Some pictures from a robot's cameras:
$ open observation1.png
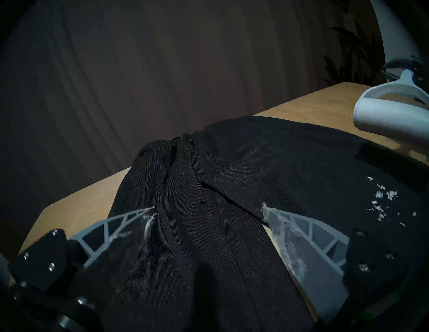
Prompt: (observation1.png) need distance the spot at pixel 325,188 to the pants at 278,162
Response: About 86 millimeters.

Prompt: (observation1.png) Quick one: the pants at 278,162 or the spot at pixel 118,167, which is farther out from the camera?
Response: The spot at pixel 118,167.

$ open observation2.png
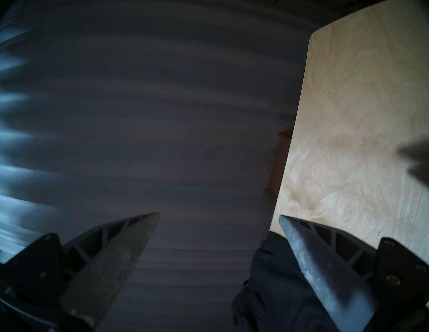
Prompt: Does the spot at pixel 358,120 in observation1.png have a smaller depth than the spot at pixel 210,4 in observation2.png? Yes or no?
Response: Yes.

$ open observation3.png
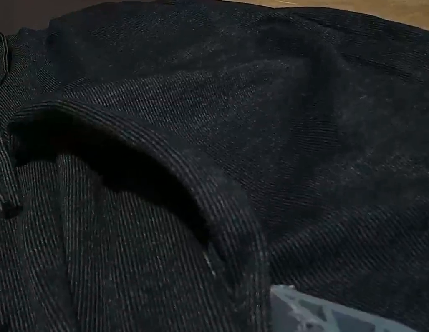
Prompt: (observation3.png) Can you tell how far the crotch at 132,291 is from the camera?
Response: About 125 millimeters.

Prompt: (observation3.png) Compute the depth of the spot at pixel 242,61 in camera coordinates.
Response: About 262 millimeters.

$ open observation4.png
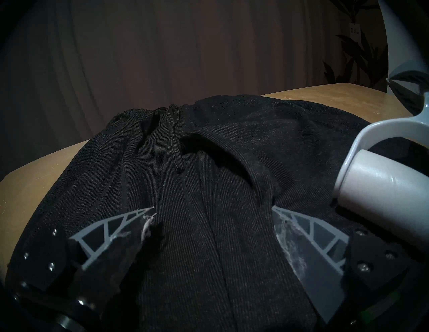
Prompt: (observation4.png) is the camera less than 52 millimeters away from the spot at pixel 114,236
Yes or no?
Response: No.

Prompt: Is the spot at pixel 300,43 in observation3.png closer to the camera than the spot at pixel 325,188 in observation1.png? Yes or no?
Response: No.

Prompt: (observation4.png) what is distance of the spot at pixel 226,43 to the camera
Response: About 891 millimeters.

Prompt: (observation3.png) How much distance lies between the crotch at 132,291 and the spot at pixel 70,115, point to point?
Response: About 78 millimeters.

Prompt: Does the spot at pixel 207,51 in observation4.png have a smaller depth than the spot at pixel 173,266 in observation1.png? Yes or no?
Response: No.

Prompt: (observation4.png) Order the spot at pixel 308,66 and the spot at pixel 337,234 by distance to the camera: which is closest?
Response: The spot at pixel 337,234.

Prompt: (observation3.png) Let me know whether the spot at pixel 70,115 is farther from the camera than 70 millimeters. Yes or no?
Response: Yes.

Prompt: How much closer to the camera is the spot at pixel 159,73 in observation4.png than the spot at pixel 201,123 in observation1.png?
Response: 227 millimeters.

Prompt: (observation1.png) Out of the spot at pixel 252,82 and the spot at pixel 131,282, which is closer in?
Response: The spot at pixel 131,282.

